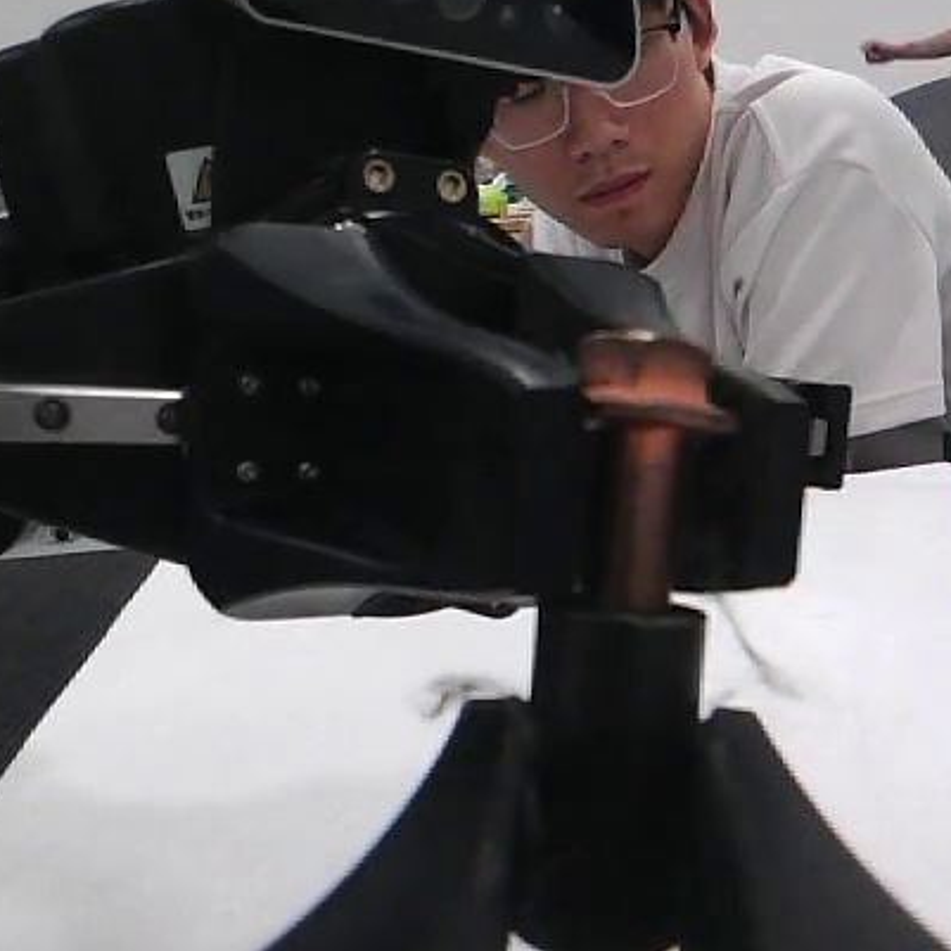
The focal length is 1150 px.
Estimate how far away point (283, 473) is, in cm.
14.3
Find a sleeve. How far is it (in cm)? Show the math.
Pixel: (831, 273)
Opposite edges: (804, 172), (869, 432)
Size in pixels = √((869 - 804)² + (432 - 172)²) = 268 px
Real size ≈ 16.4 cm
Distance = focal length · real size / size in pixels = 1150 · 16.4 / 268 = 70.4 cm
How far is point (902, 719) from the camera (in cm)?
41.4
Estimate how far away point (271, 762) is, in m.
0.41
